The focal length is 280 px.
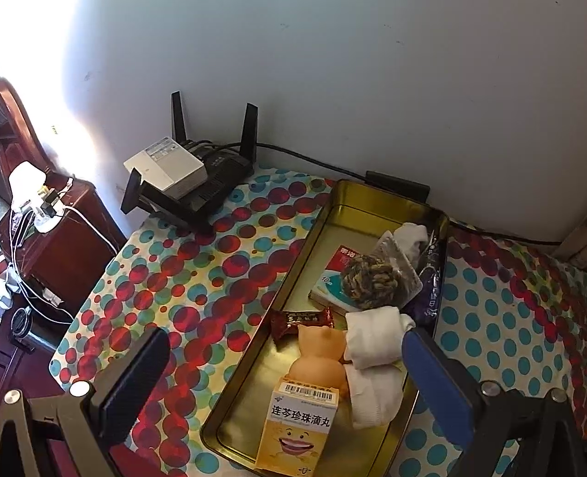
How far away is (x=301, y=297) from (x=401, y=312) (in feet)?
0.364

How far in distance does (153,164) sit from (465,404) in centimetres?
42.7

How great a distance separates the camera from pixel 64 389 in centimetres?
22.7

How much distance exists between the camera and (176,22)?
0.300 meters

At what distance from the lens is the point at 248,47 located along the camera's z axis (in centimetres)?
31.3

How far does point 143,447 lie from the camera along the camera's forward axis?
202 mm

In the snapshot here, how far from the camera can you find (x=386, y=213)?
365 mm

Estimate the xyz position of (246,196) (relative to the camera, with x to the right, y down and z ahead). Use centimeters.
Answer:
(-6.9, -6.2, 40.7)

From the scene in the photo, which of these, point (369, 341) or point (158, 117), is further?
point (158, 117)

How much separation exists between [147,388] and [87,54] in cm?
64.3

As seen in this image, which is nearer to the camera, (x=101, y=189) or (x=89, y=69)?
(x=89, y=69)

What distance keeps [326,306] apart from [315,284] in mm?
27

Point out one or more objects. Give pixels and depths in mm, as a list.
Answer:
- dotted cloth [179, 276]: 331 mm
- box [297, 430]: 178 mm

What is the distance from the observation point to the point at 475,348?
0.262 metres

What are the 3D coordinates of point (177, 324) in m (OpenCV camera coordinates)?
(-0.133, 0.098, 0.293)

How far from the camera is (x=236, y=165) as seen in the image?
0.410 meters

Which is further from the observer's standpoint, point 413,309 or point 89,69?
point 89,69

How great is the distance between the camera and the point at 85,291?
82.3cm
